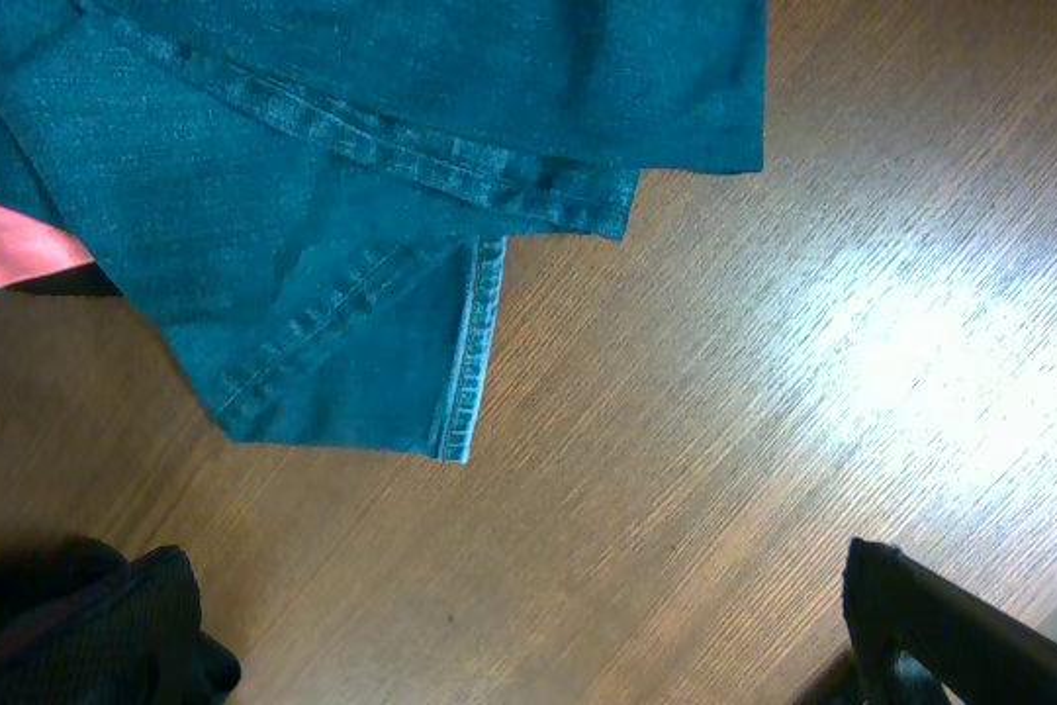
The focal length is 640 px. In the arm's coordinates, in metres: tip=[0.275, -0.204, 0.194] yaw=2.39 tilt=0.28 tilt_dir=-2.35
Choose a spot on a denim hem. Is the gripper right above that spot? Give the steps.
Denim hem: at (468, 380)
Where the gripper would land: (497, 361)
Error right in the image: about -0.012 m
Error up in the image: about -0.007 m
Image right, in the arm's axes = (cos(yaw), sin(yaw)) = (cos(2.39), sin(2.39)) = (-0.731, 0.683)
Image up, in the arm's axes = (-sin(yaw), cos(yaw)) = (-0.683, -0.731)
Move = error right * image right + error up * image up = -0.012 * (-0.731, 0.683) + (-0.007) * (-0.683, -0.731) = (0.014, -0.003) m
New position = tip + move = (0.275, -0.204) + (0.014, -0.003) = (0.289, -0.207) m
Distance to move = sqrt(0.014^2 + (-0.003)^2) = 0.014 m
Lined up (within 0.02 m)? 0.014 < 0.02, so yes
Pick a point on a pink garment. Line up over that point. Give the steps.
Pink garment: at (10, 245)
Where the gripper would land: (497, 361)
Error right in the image: about -0.182 m
Error up in the image: about 0.051 m
Image right, in the arm's axes = (cos(yaw), sin(yaw)) = (cos(2.39), sin(2.39)) = (-0.731, 0.683)
Image up, in the arm's axes = (-sin(yaw), cos(yaw)) = (-0.683, -0.731)
Move = error right * image right + error up * image up = -0.182 * (-0.731, 0.683) + 0.051 * (-0.683, -0.731) = (0.098, -0.162) m
New position = tip + move = (0.275, -0.204) + (0.098, -0.162) = (0.373, -0.366) m
Distance to move = sqrt(0.098^2 + (-0.162)^2) = 0.189 m
Lined up to begin with (within 0.02 m)? 0.189 >= 0.02, so no
